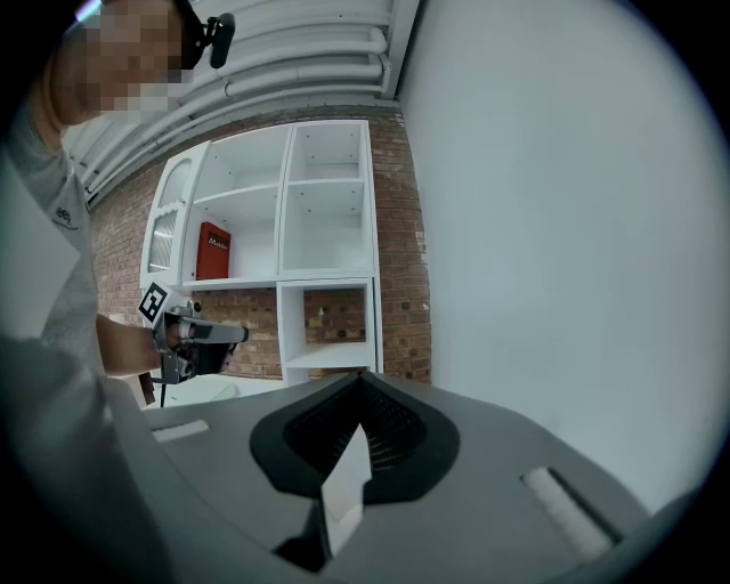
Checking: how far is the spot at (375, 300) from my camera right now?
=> 500mm or so.
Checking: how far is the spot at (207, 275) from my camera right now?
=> 558mm or so.
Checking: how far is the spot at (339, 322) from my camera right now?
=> 800mm or so.
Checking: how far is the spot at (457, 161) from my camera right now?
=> 498mm or so.
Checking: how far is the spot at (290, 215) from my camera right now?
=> 535mm or so.
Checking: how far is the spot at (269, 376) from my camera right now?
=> 751mm or so.
